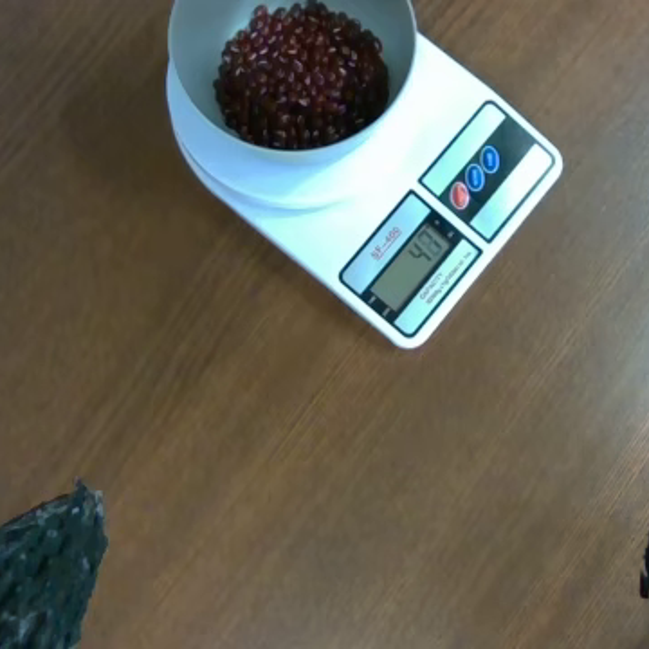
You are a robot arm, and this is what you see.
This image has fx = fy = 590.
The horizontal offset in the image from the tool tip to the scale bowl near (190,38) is 3.9 inches left.
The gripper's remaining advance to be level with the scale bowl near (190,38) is 10.0 inches.
